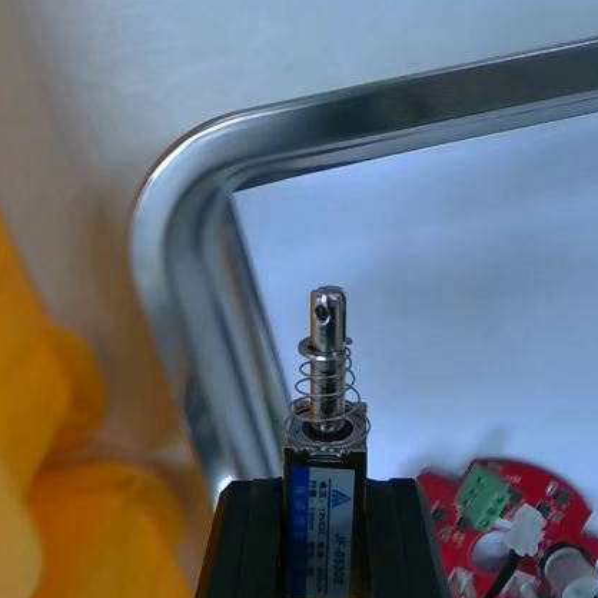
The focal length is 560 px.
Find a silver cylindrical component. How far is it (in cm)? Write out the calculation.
Location: (575, 584)
Endpoints: (554, 592), (595, 569)
Size in the image = √((595 - 554)² + (592 - 569)²) = 47 px
Real size ≈ 1.7 cm
Distance from the camera = focal length · real size / size in the image = 560 · 1.7 / 47 = 20.3 cm
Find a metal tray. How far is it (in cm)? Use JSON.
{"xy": [195, 276], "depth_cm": 16.0}
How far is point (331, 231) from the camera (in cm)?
17.4
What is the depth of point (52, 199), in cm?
17.2
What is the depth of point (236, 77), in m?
0.161
